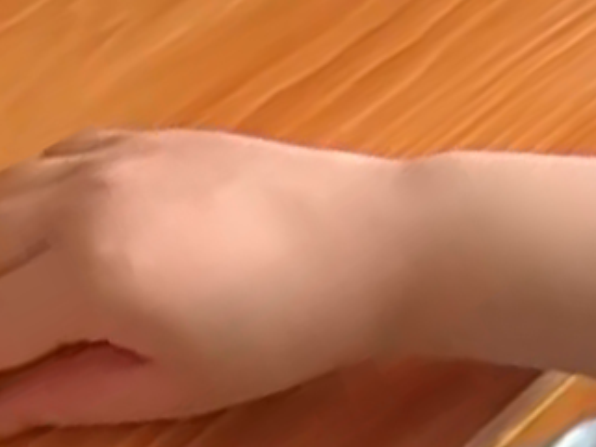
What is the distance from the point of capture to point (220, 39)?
504mm

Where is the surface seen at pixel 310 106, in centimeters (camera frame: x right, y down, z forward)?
(0.4, -3.9, 49.5)

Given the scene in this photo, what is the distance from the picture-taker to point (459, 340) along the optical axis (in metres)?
0.391

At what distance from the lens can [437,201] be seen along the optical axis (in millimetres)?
390

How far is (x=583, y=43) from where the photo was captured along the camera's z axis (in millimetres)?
515

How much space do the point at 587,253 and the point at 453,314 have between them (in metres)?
0.038

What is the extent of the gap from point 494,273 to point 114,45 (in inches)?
7.01

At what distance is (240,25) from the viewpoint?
1.665ft

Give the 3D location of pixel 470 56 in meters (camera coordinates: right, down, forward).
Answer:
(0.060, -0.058, 0.512)

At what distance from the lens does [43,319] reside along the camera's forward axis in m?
0.380

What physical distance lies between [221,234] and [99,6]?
0.517 ft

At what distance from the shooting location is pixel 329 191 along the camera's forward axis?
15.50 inches

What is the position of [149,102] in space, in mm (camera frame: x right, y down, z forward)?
(-49, -40, 489)

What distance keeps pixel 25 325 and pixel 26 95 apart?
126mm

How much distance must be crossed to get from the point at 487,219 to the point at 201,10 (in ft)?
0.541

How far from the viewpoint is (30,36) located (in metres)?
0.498

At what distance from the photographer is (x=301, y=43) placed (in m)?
0.508
